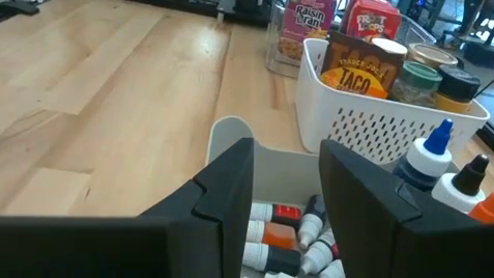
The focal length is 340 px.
range to the taco packet near (360, 70) from gripper tips - 0.268 m
